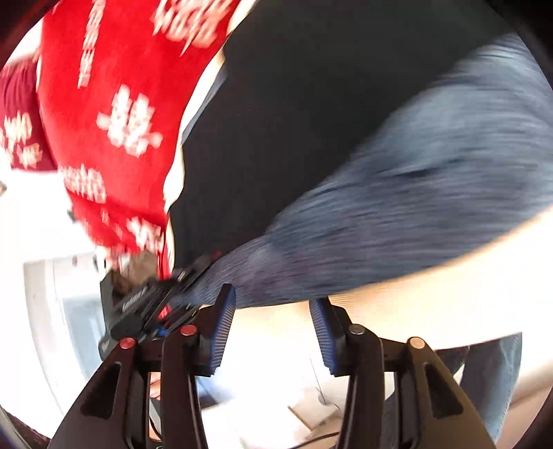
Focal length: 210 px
> What's the camera's distance to the red blanket near (121, 104)?
Approximately 14.2in.
> Which is the more faraway one, pixel (152, 259) or pixel (107, 184)?
Pixel (152, 259).
> What is the depth value of pixel (141, 242)?
Approximately 44.9in.
> camera to pixel (150, 203) distance pls
Approximately 30.8in.
> distance pixel (141, 242) and the red blanket near (121, 104)
Approximately 38.0in.
> Say whether pixel (97, 185) sits closer to the lens than pixel (180, 70) does. Write 1 for yes and 0 for no.
0
> What's the camera's distance to pixel (201, 86)?
Approximately 14.1in.
> How far is pixel (180, 70) to pixel (150, 203)?
Approximately 23.5in.
